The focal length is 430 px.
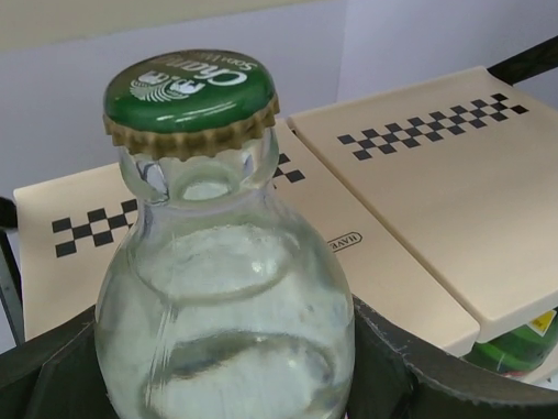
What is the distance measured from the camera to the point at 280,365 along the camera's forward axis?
93 millimetres

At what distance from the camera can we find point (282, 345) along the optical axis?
3.69 inches

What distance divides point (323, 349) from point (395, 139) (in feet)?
0.987

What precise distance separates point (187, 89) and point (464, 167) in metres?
0.313

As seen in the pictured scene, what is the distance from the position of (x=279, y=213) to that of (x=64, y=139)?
460mm

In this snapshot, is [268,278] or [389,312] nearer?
[268,278]

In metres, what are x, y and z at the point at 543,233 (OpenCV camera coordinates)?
(0.174, 0.016, 0.287)

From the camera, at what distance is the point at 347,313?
109 mm

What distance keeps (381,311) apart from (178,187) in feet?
0.609

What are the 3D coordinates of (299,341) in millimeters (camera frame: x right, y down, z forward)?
(5, 30, 96)

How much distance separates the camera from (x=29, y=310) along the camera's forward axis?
24.0 cm

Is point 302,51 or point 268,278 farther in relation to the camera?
point 302,51

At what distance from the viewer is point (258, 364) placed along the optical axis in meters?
0.091

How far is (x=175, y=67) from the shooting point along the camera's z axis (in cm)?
8.2

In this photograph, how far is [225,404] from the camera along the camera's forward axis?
0.293 ft

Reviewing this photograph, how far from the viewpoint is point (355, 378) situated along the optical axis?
10.9 cm

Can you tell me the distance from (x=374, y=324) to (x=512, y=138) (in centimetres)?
33.5

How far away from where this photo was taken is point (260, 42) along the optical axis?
0.581 meters

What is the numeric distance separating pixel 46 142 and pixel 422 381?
0.499 metres

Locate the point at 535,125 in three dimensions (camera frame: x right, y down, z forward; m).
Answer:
(0.226, -0.073, 0.388)

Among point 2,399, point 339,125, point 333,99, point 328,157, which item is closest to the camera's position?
point 2,399

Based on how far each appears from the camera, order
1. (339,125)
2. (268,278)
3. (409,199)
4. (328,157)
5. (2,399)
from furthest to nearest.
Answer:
(339,125)
(328,157)
(409,199)
(268,278)
(2,399)

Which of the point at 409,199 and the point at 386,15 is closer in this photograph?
the point at 409,199
